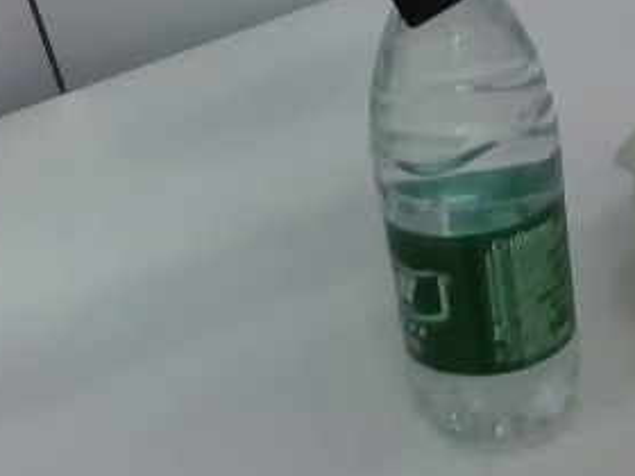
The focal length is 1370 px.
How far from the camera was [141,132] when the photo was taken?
797 mm

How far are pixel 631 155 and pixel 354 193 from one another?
17.6 centimetres

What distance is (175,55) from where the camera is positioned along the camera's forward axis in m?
0.897

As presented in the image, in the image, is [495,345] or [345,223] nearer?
[495,345]

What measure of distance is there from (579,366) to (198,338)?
0.540ft

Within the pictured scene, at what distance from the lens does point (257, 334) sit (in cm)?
57.4

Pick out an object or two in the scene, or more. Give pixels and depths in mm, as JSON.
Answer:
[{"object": "bottle", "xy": [481, 245], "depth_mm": 431}]

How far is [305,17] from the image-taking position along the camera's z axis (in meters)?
0.907

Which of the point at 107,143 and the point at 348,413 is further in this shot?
the point at 107,143

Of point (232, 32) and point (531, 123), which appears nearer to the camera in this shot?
point (531, 123)

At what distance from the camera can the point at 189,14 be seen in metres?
0.914

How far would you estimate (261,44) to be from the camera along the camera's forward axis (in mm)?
878

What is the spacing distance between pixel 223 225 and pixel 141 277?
53 mm

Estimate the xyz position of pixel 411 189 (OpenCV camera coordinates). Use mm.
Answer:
(29, -15, 431)

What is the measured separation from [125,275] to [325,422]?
0.572 feet

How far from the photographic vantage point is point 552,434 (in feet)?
1.558

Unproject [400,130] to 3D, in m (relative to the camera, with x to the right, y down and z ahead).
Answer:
(0.026, -0.033, 0.427)

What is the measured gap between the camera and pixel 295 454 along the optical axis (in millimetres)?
496
